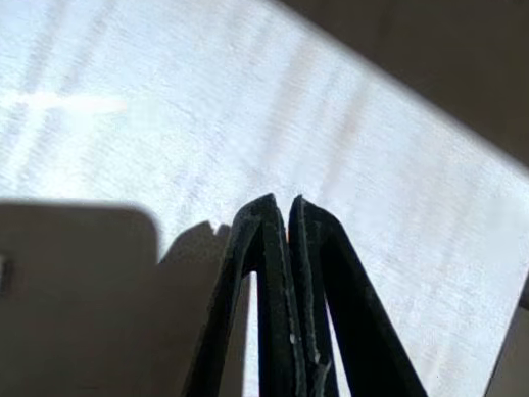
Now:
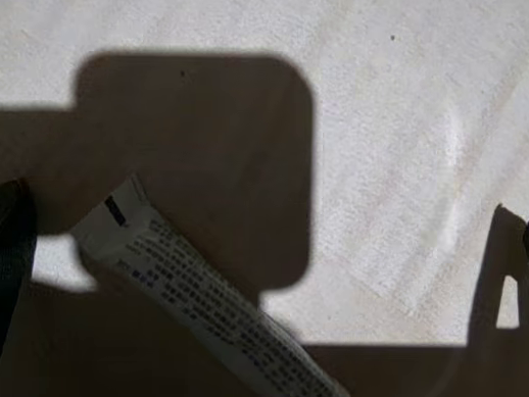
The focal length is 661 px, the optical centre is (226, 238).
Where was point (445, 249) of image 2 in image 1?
[36, 126]
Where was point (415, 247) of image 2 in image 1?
[6, 127]
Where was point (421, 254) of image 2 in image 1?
[13, 133]
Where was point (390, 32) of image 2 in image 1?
out of view
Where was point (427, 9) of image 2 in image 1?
out of view
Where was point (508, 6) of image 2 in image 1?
out of view
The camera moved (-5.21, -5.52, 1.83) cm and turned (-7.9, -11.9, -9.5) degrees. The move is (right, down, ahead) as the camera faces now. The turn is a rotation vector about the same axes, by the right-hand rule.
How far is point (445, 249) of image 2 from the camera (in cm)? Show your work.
In image 1: (36, 126)
Lens distortion: small
Corrected for the turn = (36, 126) rotated by (7.9, 11.9, 9.5) degrees = (202, 16)
Shift in x = 202 - 445 = -243 px
Pixels from centre = 202 - 226 = -24 px
Depth = (focal length * move right - pixels from centre * move ahead) / shift = (661 * (-5.21) - (-24) * 1.83) / (-243) = (-3443.81 - (-43.92)) / (-243) = -3399.89 / (-243) = 14.0 cm
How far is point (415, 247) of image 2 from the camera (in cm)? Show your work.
In image 1: (6, 127)
Lens distortion: small
Corrected for the turn = (6, 127) rotated by (7.9, 11.9, 9.5) degrees = (173, 14)
Shift in x = 173 - 415 = -242 px
Pixels from centre = 173 - 226 = -53 px
Depth = (focal length * move right - pixels from centre * move ahead) / shift = (661 * (-5.21) - (-53) * 1.83) / (-242) = (-3443.81 - (-96.99)) / (-242) = -3346.82 / (-242) = 13.8 cm
